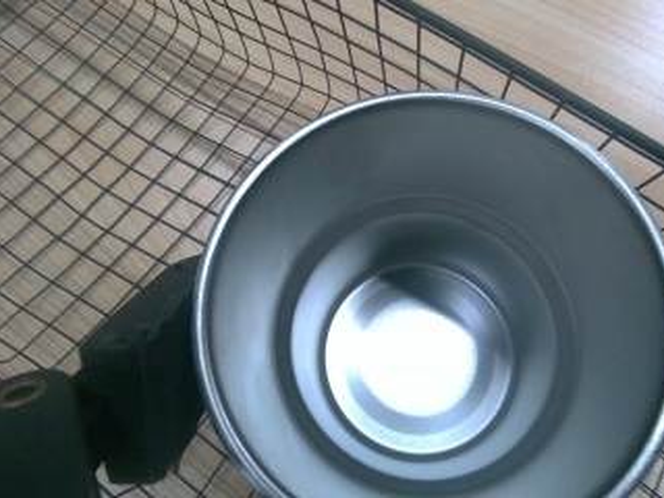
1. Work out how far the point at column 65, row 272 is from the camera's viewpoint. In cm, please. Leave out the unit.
17.5
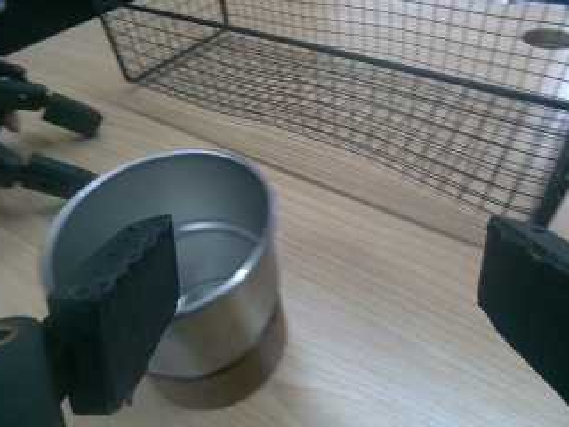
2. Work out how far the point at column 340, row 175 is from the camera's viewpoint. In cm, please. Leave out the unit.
26.3
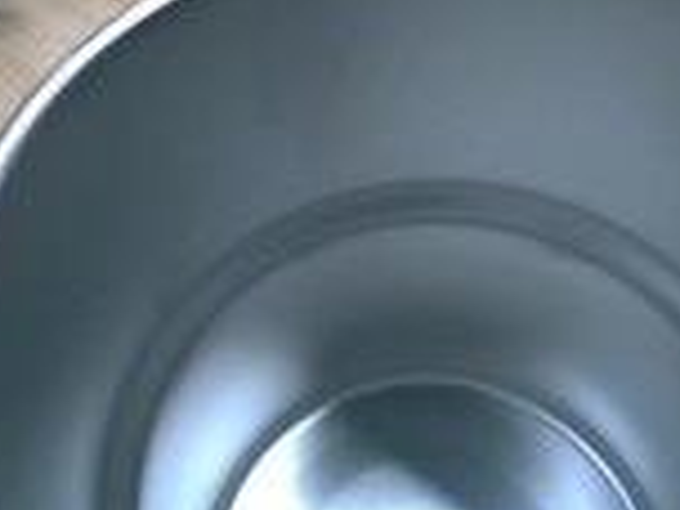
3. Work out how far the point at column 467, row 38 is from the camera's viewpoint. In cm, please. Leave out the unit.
9.4
